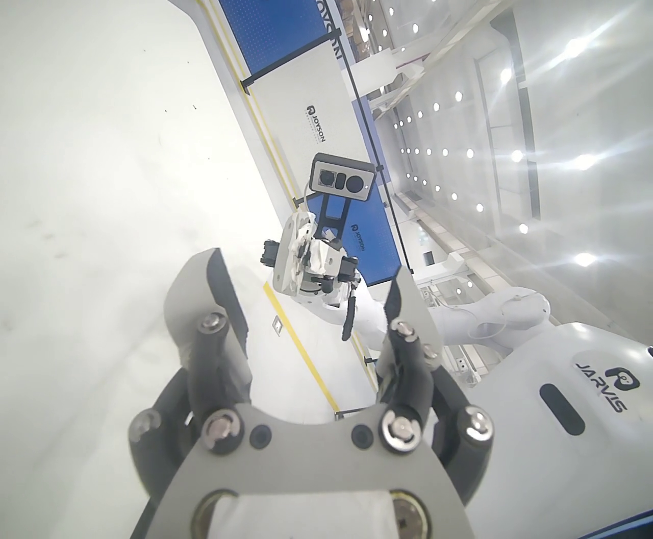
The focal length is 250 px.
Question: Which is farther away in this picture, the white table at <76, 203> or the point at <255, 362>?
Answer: the point at <255, 362>

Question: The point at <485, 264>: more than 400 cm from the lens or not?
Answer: yes

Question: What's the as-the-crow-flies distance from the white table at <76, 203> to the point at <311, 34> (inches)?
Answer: approx. 127.9 in

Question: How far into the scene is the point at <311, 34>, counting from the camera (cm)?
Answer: approx. 241.8 cm

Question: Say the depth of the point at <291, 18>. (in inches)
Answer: approx. 92.7 in

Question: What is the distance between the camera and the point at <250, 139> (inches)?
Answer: approx. 101.9 in

